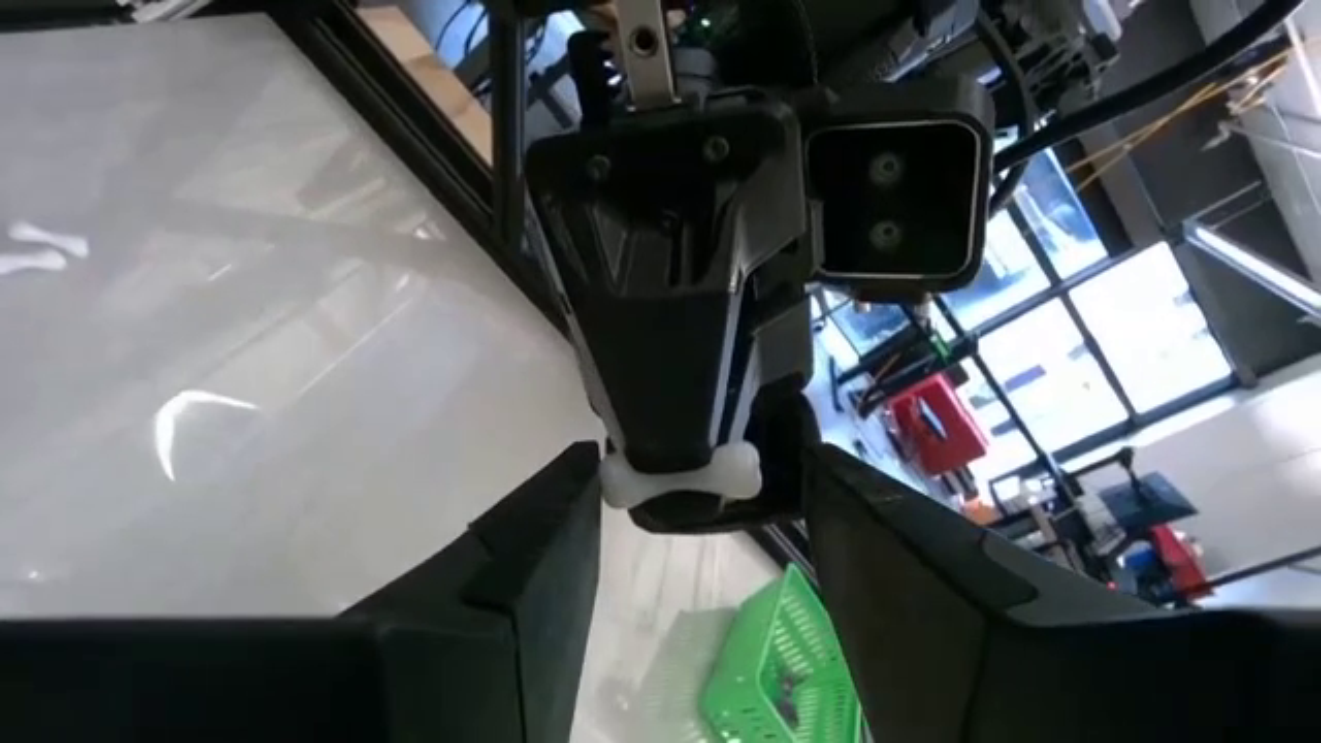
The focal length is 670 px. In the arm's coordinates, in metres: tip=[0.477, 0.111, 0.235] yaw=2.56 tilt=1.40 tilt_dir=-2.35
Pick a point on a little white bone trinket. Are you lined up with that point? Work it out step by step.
Little white bone trinket: at (686, 481)
Where the gripper would land if lowered vertically: (721, 480)
Error right in the picture ~ -0.006 m
Error up in the picture ~ -0.004 m
Picture right, in the arm's axes = (cos(yaw), sin(yaw)) = (cos(2.56), sin(2.56)) = (-0.836, 0.549)
Picture up, in the arm's axes = (-sin(yaw), cos(yaw)) = (-0.549, -0.836)
Move = error right * picture right + error up * picture up = -0.006 * (-0.836, 0.549) + (-0.004) * (-0.549, -0.836) = (0.007, 0.000) m
New position = tip + move = (0.477, 0.111) + (0.007, 0.000) = (0.484, 0.111) m
Length of the move = sqrt(0.007**2 + 0.000**2) = 0.007 m
Lined up (within 0.02 m)? 0.007 < 0.02, so yes
